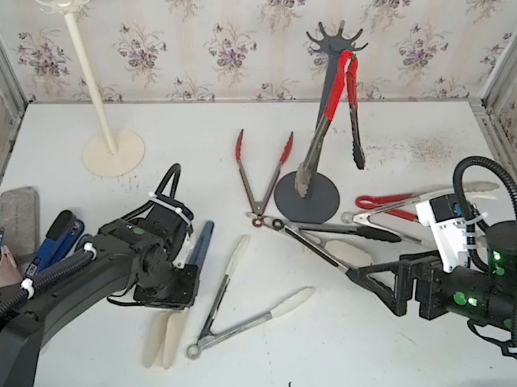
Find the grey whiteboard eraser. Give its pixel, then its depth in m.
(18, 209), 0.996 m
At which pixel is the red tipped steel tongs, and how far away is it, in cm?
(257, 205), 102.5 cm
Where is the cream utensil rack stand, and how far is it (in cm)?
(108, 152), 112.1 cm
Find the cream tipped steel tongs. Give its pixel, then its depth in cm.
(207, 337), 84.5 cm
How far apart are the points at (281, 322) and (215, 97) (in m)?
0.601
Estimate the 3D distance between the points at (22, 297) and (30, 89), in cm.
87.3
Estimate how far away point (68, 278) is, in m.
0.527
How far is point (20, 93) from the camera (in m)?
1.219
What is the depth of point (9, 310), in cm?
46.1
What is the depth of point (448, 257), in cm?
59.8
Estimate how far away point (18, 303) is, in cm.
46.9
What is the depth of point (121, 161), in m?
1.122
